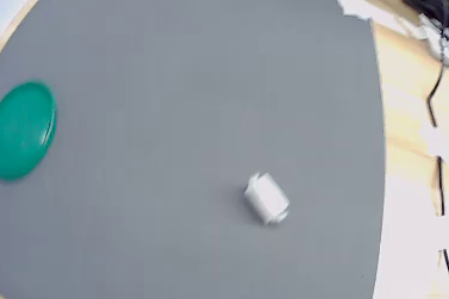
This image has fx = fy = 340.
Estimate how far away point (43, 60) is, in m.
0.224
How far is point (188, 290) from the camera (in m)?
0.192
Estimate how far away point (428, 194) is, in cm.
24.0
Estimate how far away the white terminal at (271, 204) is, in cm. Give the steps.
Actual span ≈ 3.1 cm
Edges: (251, 177), (282, 220)
Apparent span = √((282 − 251)² + (220 − 177)²) = 53 px
Depth = focal length × actual span / apparent span = 340 × 3.1 / 53 = 19.9 cm
